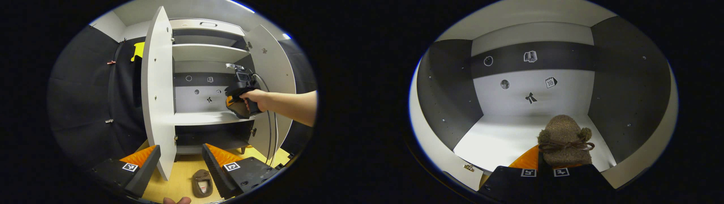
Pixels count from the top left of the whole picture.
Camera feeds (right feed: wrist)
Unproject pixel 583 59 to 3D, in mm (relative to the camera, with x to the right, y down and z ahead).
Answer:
(145, -182, 270)

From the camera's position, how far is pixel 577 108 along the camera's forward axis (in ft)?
1.195

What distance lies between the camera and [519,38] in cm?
23.6

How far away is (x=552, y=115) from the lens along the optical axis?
382mm

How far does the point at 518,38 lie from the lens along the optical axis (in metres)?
0.236

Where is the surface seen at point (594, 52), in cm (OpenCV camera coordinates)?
(18.6, -21.2, 23.9)

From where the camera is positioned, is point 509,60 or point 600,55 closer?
point 600,55

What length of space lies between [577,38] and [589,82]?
20.0 centimetres

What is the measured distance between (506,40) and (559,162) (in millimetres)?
410

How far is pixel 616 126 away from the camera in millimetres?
173

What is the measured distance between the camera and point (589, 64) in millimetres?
277

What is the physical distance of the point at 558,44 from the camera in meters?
0.248

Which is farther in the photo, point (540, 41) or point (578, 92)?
point (578, 92)

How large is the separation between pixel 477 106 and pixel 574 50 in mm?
485

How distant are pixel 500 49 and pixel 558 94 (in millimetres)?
301

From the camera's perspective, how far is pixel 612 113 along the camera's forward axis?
195 mm
